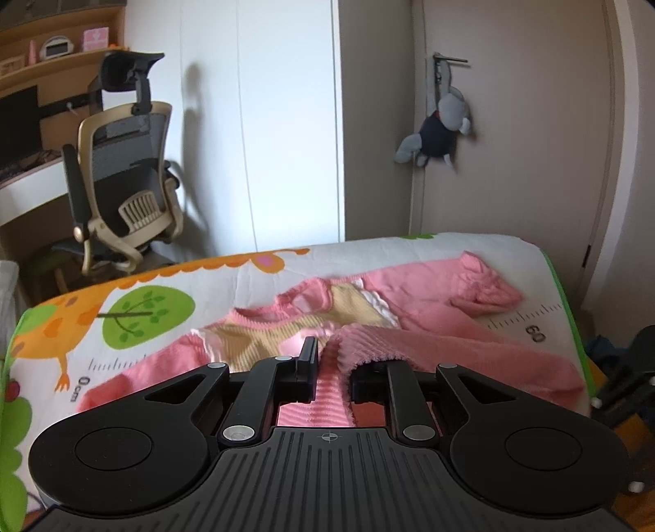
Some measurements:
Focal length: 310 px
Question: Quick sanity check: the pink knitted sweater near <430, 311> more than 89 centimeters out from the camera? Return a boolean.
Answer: False

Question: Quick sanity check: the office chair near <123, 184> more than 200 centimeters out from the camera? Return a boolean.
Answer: False

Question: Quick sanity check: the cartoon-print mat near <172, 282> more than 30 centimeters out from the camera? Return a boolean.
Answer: True

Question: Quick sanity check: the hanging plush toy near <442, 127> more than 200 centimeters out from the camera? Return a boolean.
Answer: False

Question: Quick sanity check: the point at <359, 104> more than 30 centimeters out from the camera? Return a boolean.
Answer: True

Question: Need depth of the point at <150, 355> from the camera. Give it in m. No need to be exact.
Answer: 0.32 meters.

